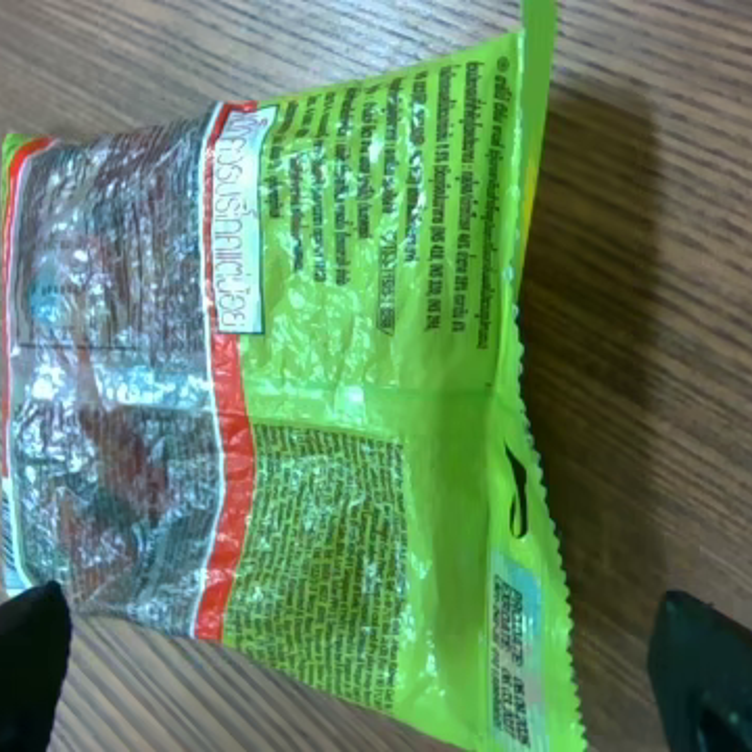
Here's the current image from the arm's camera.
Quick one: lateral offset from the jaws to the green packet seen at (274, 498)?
1.8 centimeters left
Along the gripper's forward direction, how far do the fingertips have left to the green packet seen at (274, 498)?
4.7 centimeters
